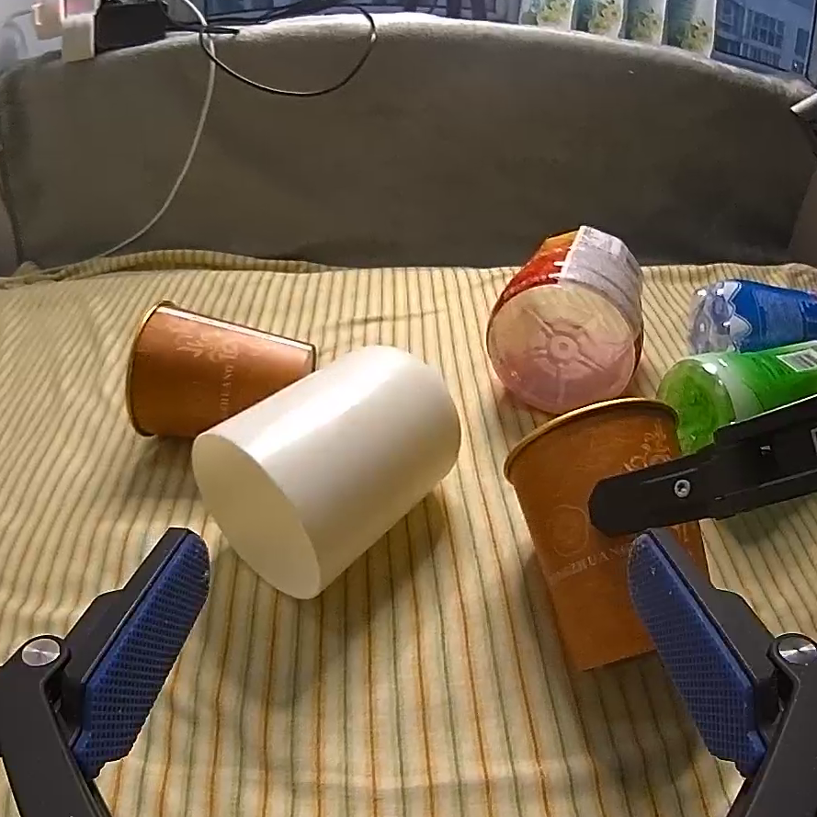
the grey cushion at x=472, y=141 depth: 43.9 centimetres
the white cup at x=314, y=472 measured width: 6.5 centimetres
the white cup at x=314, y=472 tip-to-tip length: 10.8 centimetres
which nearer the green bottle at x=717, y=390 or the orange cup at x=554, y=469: the orange cup
